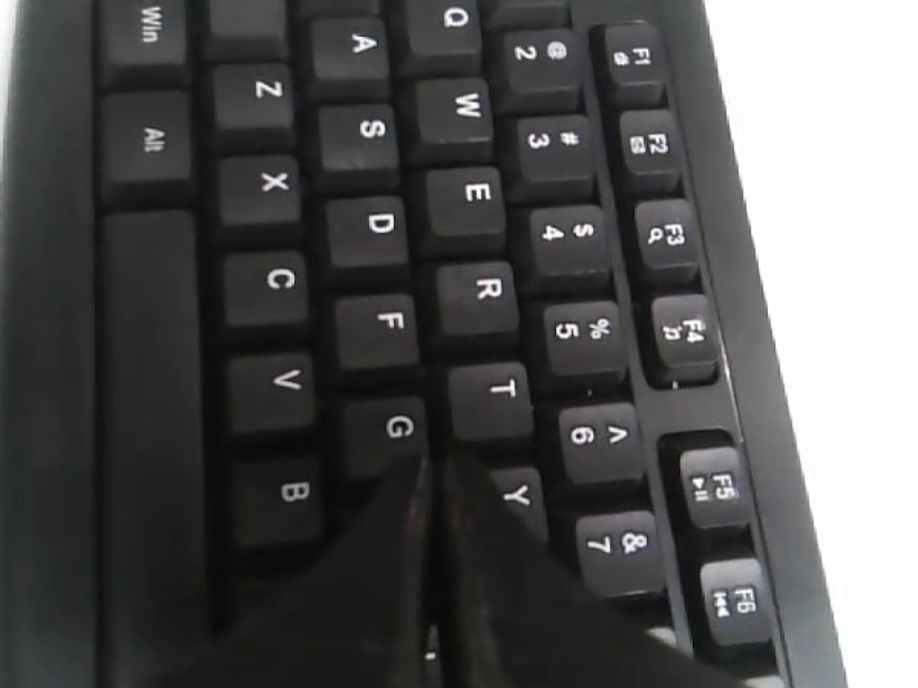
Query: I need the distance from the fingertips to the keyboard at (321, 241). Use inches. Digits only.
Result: 2.3
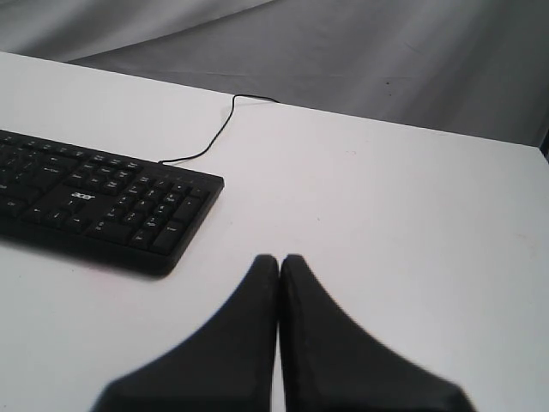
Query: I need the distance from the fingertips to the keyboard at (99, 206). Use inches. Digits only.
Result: 12.3
